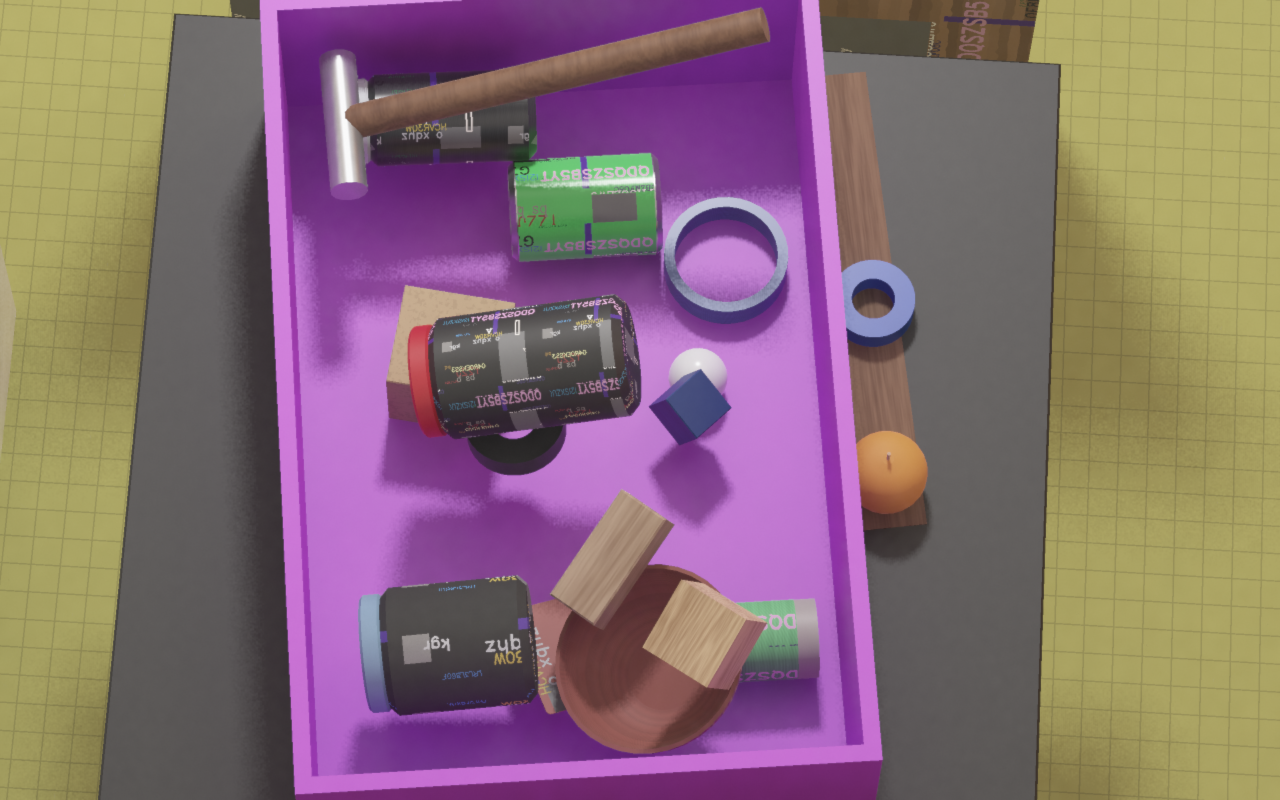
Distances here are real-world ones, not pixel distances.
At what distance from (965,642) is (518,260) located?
1.412ft

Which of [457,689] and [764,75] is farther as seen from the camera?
[764,75]

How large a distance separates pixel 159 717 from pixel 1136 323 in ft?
3.791

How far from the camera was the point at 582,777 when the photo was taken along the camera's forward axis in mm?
3816

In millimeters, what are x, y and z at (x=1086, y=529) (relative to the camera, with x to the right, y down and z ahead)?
(378, 110, 4749)

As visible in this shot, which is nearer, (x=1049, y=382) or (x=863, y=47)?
(x=1049, y=382)

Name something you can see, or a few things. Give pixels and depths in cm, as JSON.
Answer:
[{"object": "bowl", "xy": [632, 677], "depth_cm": 396.3}, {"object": "hammer", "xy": [504, 86], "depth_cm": 400.7}]

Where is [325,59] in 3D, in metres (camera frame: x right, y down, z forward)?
(-0.227, -0.246, 4.057)

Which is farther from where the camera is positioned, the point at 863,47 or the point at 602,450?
the point at 863,47

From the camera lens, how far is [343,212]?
13.613 feet

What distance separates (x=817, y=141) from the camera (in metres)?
3.992

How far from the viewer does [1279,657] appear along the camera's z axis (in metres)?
4.709

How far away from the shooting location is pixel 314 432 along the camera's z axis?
408.5cm

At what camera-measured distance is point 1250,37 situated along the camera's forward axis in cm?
491.9

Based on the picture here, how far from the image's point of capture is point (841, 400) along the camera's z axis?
3.920 m

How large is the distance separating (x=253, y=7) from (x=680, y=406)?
938 millimetres

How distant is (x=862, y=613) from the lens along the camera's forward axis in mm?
3862

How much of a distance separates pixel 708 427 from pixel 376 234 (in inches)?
12.06
